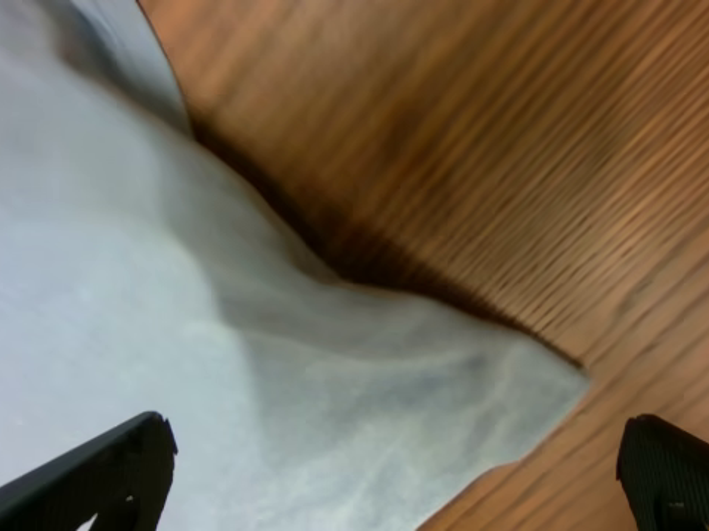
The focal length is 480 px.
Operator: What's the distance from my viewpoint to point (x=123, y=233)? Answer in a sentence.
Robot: Looking through the camera, point (x=123, y=233) is about 15.5 cm away.
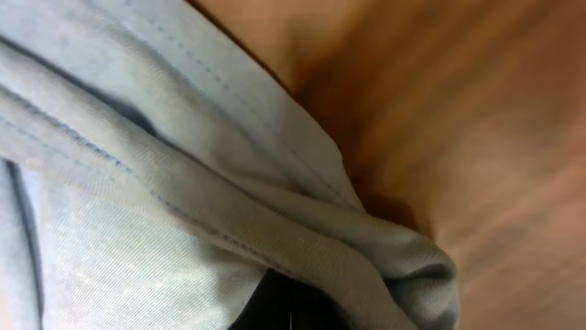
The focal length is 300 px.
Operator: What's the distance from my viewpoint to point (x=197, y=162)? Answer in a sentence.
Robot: Looking through the camera, point (x=197, y=162) is about 8.6 cm away.
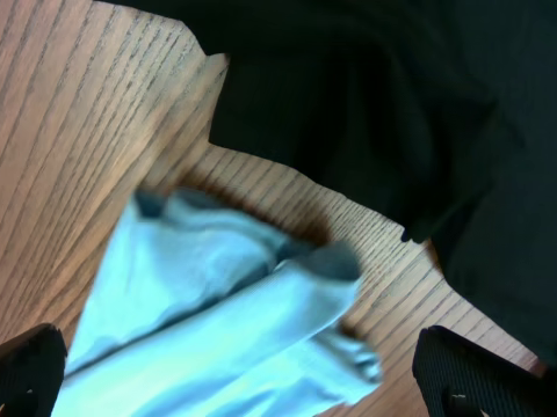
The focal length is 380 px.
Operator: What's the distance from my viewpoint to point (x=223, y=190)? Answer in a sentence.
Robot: Looking through the camera, point (x=223, y=190) is about 20.1 cm away.
